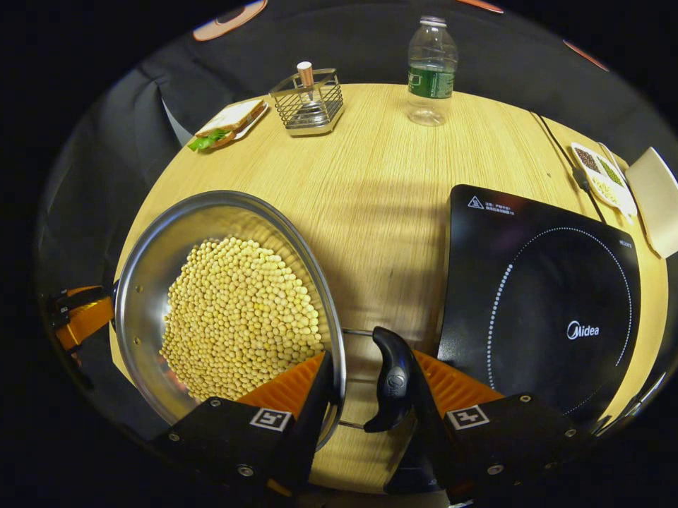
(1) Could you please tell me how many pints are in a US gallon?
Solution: There are eight US pints in one US gallon.
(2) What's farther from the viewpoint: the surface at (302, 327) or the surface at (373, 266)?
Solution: The surface at (373, 266).
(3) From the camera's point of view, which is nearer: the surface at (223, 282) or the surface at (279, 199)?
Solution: The surface at (223, 282).
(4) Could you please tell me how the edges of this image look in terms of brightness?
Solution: Dark, with black corners
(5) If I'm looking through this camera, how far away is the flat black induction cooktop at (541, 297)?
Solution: About 11 cm.
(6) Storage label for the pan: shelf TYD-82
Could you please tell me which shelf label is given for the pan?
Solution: The pan's shelf label is TYD-82.
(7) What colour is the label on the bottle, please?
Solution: Green
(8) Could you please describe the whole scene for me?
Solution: A metal pan holding many pale yellow beans sits on a light wooden table, with black and orange gripper fingers in front of it. A black Midea cooktop is on the right, and a sandwich, a small wire basket and a plastic bottle stand towards the back. Dark fabric surrounds the table.
